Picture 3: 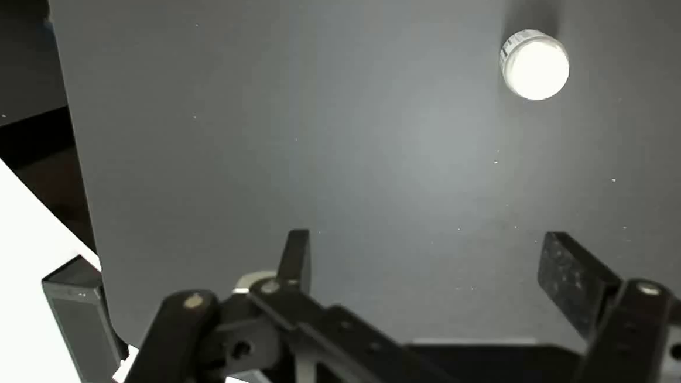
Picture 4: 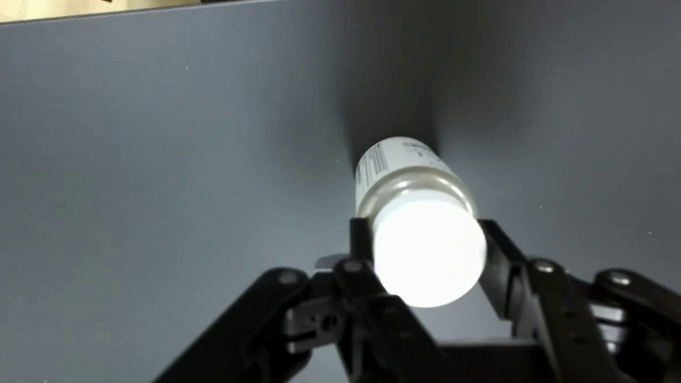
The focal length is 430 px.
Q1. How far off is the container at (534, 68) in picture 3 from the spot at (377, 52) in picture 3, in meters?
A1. 0.18 meters

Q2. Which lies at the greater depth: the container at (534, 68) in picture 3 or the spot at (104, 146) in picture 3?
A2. the spot at (104, 146) in picture 3

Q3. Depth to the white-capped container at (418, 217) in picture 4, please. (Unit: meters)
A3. 0.15 meters

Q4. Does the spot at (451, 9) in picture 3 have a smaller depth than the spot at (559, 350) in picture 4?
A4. no

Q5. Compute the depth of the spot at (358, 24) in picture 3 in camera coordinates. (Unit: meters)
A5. 0.46 meters

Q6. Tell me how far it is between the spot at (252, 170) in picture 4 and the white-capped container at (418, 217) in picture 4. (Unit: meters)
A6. 0.13 meters

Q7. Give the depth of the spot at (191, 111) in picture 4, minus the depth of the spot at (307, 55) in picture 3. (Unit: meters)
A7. -0.24 meters

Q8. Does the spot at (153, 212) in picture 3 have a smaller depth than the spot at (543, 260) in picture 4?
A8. no

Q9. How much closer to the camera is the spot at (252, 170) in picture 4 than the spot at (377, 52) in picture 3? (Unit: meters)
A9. 0.21 meters

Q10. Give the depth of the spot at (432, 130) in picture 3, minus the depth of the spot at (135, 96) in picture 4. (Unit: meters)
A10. 0.24 meters

